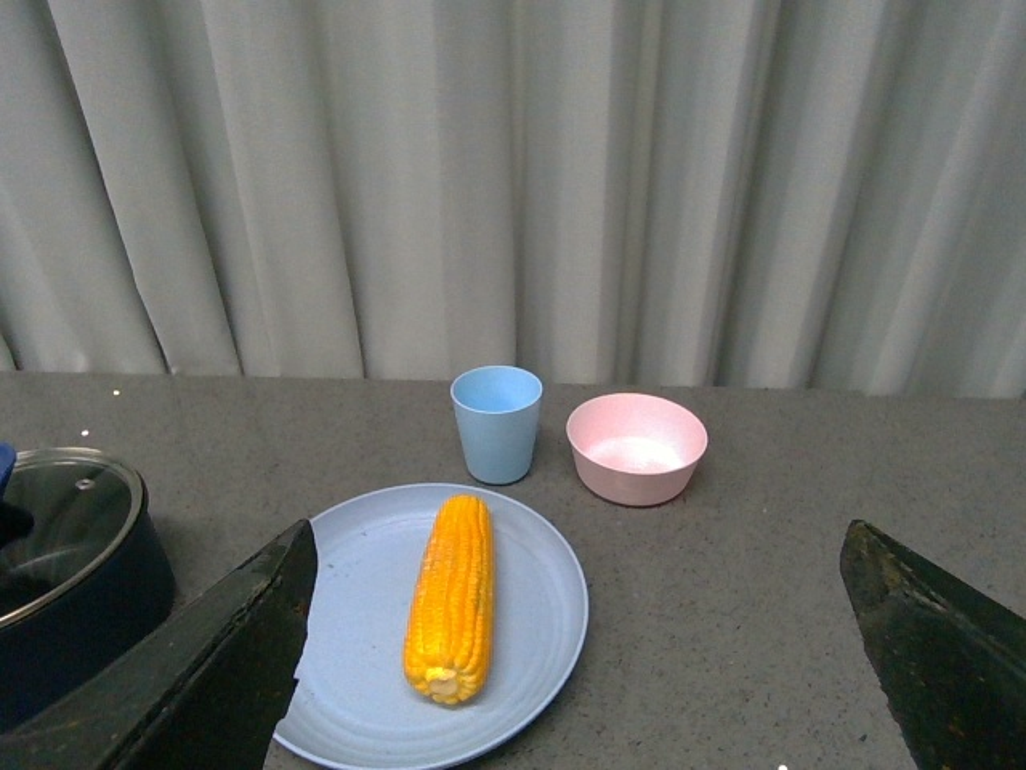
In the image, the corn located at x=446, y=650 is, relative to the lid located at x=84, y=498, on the right.
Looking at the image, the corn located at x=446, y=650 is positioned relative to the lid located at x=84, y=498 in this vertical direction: down.
